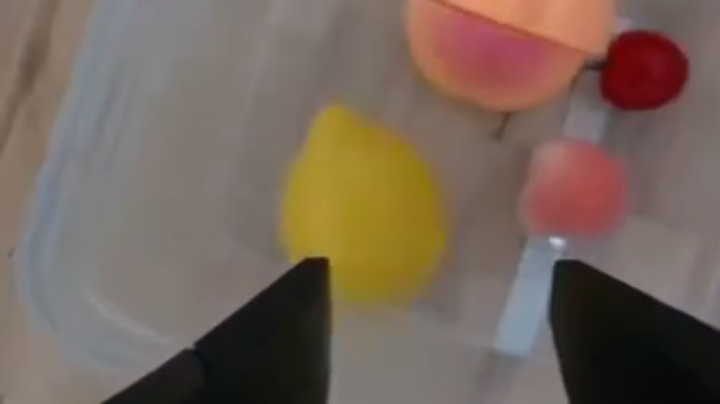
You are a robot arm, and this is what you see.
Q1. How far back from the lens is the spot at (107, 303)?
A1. 227 mm

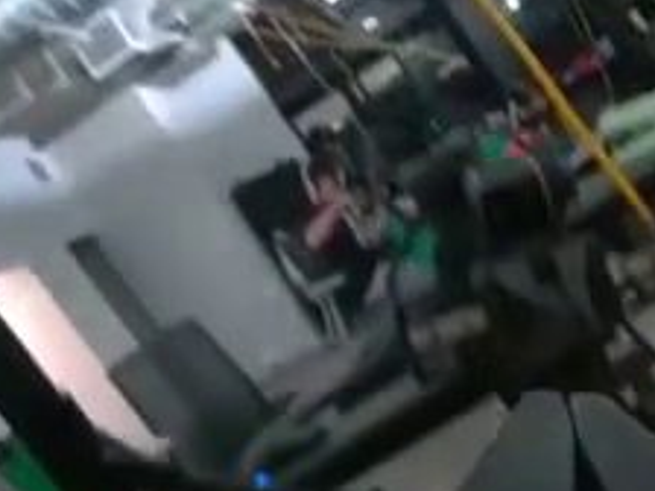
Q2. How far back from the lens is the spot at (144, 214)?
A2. 4797 mm

